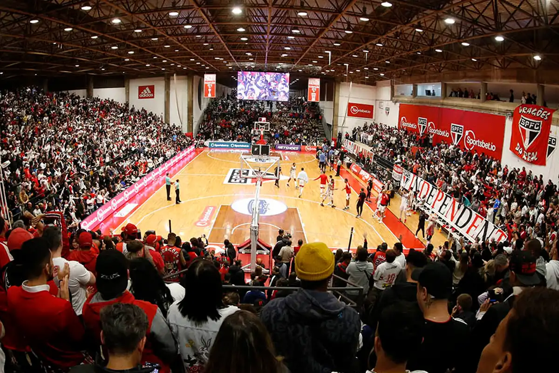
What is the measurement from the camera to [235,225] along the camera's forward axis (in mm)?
18562

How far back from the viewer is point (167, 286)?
12.7 feet

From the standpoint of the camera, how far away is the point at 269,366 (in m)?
1.85

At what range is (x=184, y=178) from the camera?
28.1m

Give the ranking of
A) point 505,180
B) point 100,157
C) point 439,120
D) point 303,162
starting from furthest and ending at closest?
1. point 303,162
2. point 439,120
3. point 100,157
4. point 505,180

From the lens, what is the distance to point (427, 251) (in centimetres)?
947

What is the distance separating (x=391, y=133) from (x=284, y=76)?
10.5 m

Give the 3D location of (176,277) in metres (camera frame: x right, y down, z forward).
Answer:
(-1.87, 1.65, 7.72)

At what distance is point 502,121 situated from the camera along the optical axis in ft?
75.2

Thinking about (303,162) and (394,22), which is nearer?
(394,22)

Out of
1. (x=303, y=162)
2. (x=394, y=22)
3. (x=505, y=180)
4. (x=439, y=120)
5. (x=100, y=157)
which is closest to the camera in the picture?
(x=394, y=22)

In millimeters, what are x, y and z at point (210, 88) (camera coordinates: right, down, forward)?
(-5619, -7965, 34688)

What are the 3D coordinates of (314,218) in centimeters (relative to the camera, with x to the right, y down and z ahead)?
(166, 153, 2017)

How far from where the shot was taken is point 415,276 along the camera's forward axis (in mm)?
4262

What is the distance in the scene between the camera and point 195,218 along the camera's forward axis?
762 inches

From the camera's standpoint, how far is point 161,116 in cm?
4519

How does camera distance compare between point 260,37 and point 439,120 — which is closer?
point 260,37

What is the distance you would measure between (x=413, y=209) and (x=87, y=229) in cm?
1514

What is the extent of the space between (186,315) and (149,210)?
18.4m

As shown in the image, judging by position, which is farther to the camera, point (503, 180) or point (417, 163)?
point (417, 163)

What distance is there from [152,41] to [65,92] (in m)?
20.8

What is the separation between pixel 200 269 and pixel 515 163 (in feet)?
73.5

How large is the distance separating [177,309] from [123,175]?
72.5ft
